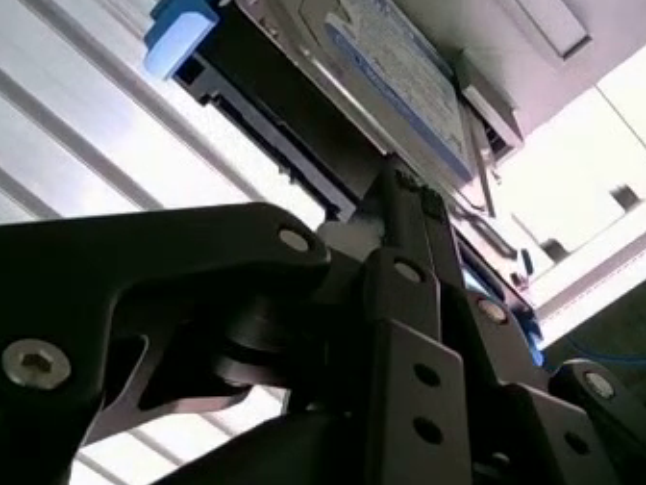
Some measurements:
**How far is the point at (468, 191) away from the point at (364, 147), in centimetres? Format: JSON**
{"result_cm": 3.7}

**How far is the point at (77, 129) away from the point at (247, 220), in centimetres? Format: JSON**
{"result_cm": 24.8}

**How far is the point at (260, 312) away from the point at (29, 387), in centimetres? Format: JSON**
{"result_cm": 4.2}

